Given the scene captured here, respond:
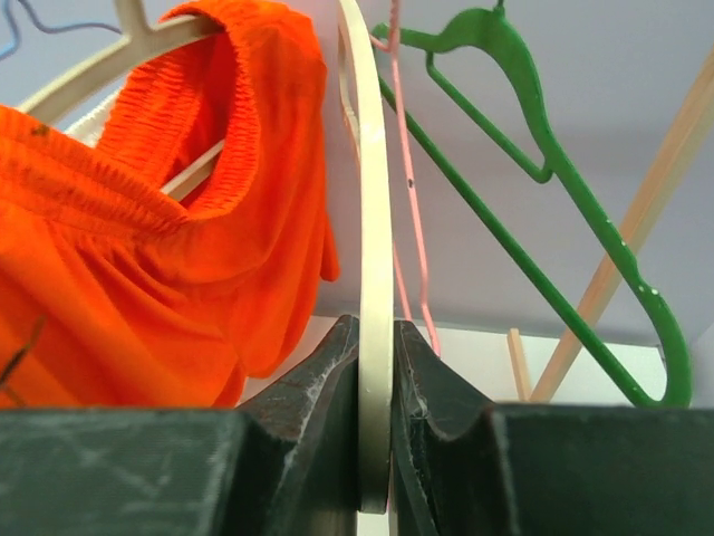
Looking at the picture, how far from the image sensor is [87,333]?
29.5cm

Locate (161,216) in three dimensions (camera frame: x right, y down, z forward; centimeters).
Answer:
(-12.6, -3.4, 31.8)

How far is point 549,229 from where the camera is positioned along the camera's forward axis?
603 millimetres

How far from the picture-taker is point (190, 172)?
36.3cm

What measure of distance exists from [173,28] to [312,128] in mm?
163

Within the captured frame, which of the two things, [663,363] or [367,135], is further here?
[663,363]

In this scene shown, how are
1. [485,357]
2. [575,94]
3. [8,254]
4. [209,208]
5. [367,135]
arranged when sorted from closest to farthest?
[367,135], [8,254], [209,208], [575,94], [485,357]

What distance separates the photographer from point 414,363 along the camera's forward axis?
0.10 metres

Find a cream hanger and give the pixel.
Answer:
[370, 223]

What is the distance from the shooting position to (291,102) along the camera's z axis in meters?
0.40

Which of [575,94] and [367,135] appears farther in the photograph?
[575,94]

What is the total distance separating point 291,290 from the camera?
0.53m

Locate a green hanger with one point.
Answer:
(540,144)

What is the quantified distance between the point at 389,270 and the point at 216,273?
32.7 cm

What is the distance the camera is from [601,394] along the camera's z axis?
26.26 inches

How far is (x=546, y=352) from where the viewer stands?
71.0cm

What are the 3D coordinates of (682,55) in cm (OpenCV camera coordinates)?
(30.2, -19.7, 42.5)

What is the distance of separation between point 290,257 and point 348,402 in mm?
422

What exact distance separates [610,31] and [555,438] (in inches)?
19.69
